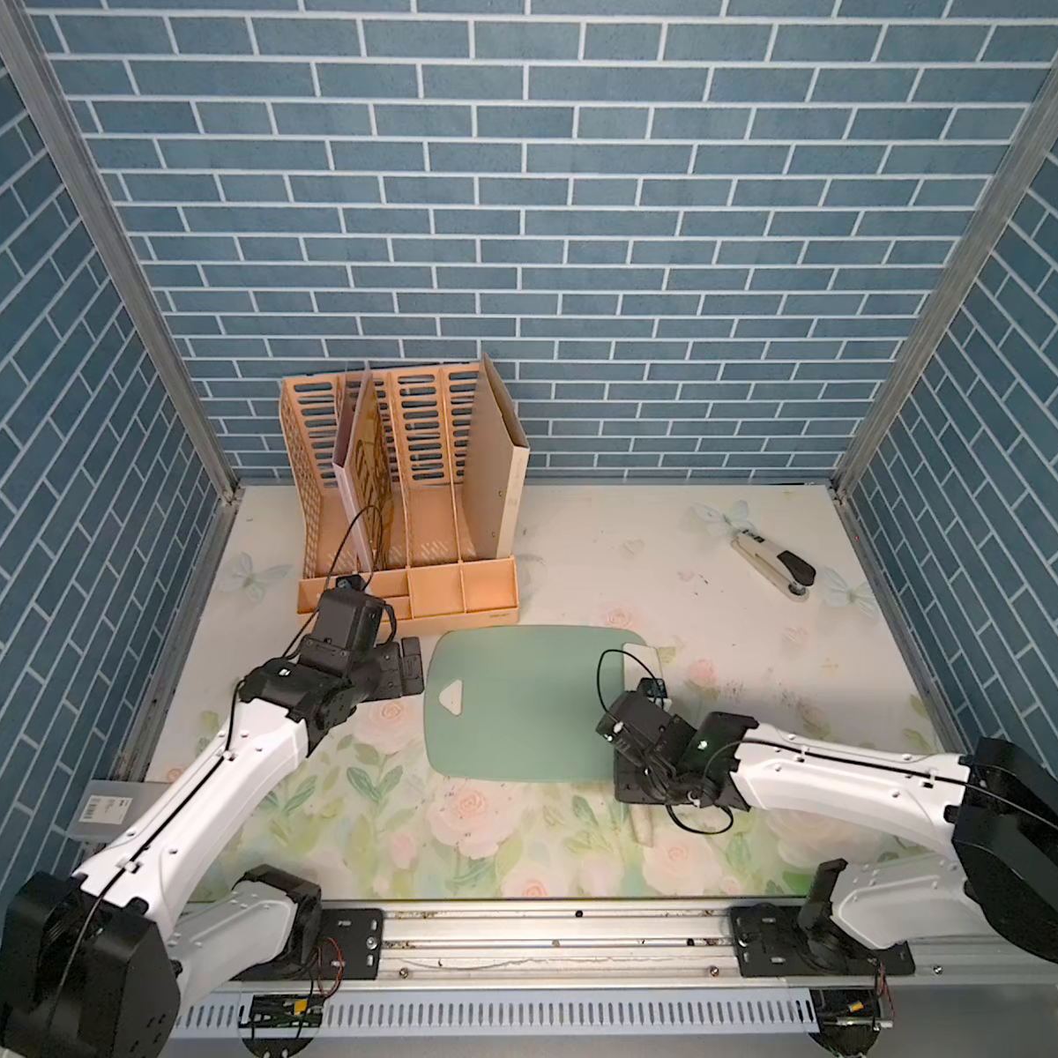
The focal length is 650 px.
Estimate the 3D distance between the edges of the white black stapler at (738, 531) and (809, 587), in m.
0.147
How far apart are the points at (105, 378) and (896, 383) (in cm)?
122.2
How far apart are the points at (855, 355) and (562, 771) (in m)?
0.812
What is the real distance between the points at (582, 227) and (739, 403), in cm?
42.7
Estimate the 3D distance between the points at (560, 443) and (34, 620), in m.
0.833
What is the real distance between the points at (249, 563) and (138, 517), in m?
0.187
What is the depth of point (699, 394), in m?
1.123
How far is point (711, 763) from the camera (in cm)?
59.8
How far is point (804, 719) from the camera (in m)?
0.939
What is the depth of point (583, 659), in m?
0.997
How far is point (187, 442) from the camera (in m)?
1.145
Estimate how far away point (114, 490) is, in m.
0.926
